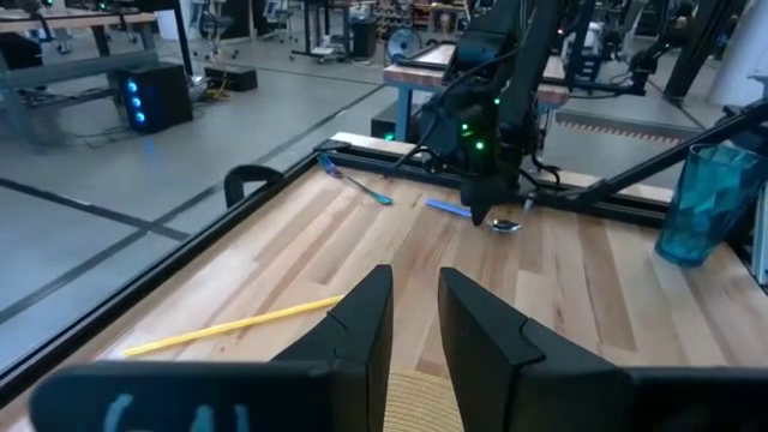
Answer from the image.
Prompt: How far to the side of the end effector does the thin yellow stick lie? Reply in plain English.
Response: The left-right offset of the thin yellow stick with respect to the end effector is 205 millimetres to the left.

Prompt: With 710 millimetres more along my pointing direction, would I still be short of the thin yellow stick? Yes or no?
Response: No.

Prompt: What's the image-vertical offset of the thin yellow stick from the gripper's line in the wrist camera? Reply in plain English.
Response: The TCP, moving up or down in the tool frame to center on the thin yellow stick, needs to go 225 millimetres down.

